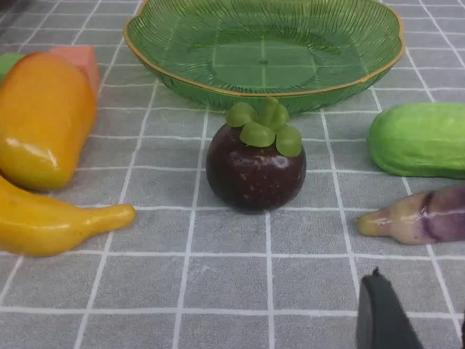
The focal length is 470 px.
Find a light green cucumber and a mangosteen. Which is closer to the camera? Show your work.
Light green cucumber: pixel (460, 141), depth ≈ 30.6 cm
Mangosteen: pixel (256, 157), depth ≈ 26.9 cm
Comparison: 26.9 < 30.6
Closer: mangosteen
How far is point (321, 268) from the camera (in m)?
0.27
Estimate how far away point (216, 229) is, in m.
0.29
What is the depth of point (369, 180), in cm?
32.9
